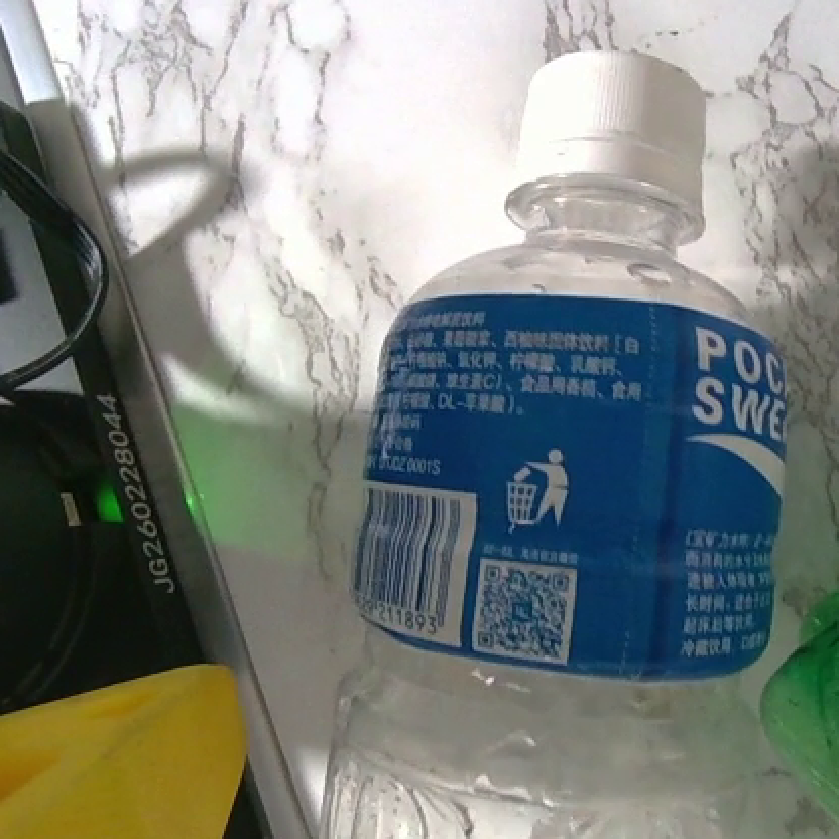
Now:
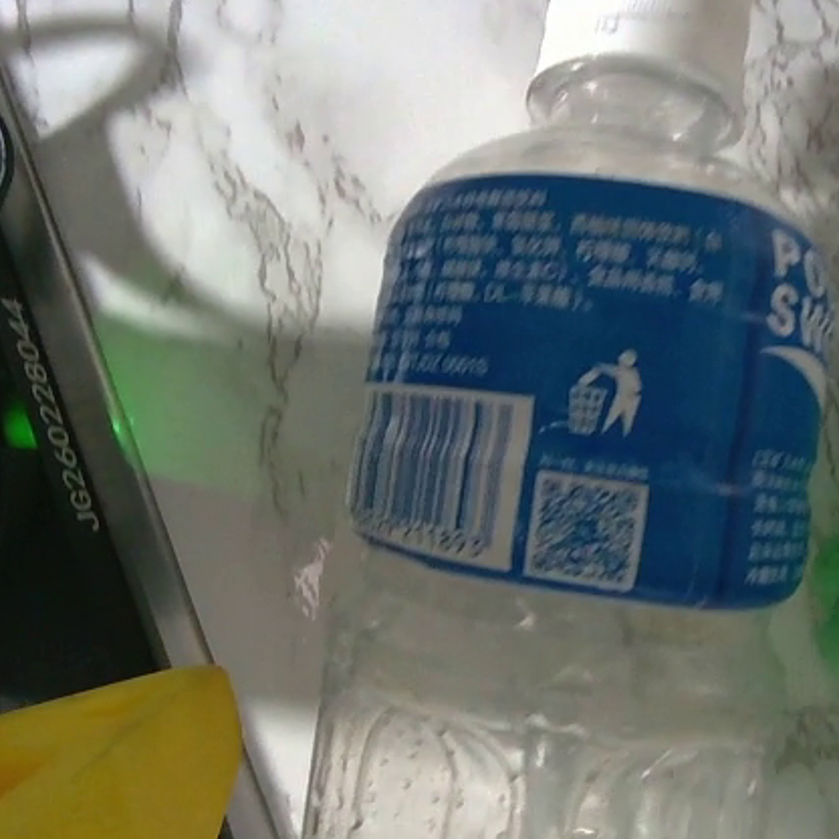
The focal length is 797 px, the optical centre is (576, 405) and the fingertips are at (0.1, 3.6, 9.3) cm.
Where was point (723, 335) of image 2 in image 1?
[644, 430]
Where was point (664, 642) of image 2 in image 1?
[605, 710]
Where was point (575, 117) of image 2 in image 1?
[549, 227]
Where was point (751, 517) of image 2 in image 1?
[684, 594]
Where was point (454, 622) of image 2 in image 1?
[418, 691]
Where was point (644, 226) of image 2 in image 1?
[567, 337]
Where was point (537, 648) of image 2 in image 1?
[485, 715]
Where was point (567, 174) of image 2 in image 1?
[507, 294]
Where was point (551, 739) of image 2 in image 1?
[499, 800]
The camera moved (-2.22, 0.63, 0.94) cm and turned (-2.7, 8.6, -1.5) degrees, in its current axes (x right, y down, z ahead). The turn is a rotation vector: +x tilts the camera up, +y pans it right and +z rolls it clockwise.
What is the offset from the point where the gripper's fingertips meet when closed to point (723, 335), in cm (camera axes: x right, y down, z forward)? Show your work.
In image 1: (644, 430)
Lens distortion: small
Without the rotation = (644, 430) rotated by (2.7, -8.6, 1.5) degrees = (524, 393)
Disparity in x = 524 - 723 = -199 px
Pixels from centre = 524 - 576 = -52 px
Depth = (focal length × move right - pixels from centre × move ahead) / disparity = (797 × (-2.22) - (-52) × 0.94) / (-199) = (-1769.34 - (-48.88)) / (-199) = -1720.46 / (-199) = 8.6 cm
Right of the camera = (x - centre x) × depth / focal length = (723 - 576) × 8.6 / 797 = 1.6 cm
Down from the camera = (y - centre y) × depth / focal length = (335 - 405) × 8.6 / 797 = -0.8 cm
From the fingertips = (right, down, depth) - fingertips = (1.6, -0.8, 8.6) - (0.1, 3.6, 9.3) = (1.5, -4.4, -0.7) cm
Between the fingers? no
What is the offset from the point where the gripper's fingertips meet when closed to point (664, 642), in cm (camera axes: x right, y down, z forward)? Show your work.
In image 1: (605, 710)
Lens distortion: small
Without the rotation = (605, 710) rotated by (2.7, -8.6, 1.5) degrees = (478, 669)
Disparity in x = 478 - 664 = -186 px
Pixels from centre = 478 - 576 = -98 px
Depth = (focal length × move right - pixels from centre × move ahead) / disparity = (797 × (-2.22) - (-98) × 0.94) / (-186) = (-1769.34 - (-92.12)) / (-186) = -1677.22 / (-186) = 9.0 cm
Right of the camera = (x - centre x) × depth / focal length = (664 - 576) × 9.0 / 797 = 1.0 cm
Down from the camera = (y - centre y) × depth / focal length = (642 - 405) × 9.0 / 797 = 2.7 cm
From the fingertips = (right, down, depth) - fingertips = (1.0, 2.7, 9.0) - (0.1, 3.6, 9.3) = (0.9, -0.9, -0.3) cm
Between the fingers? yes
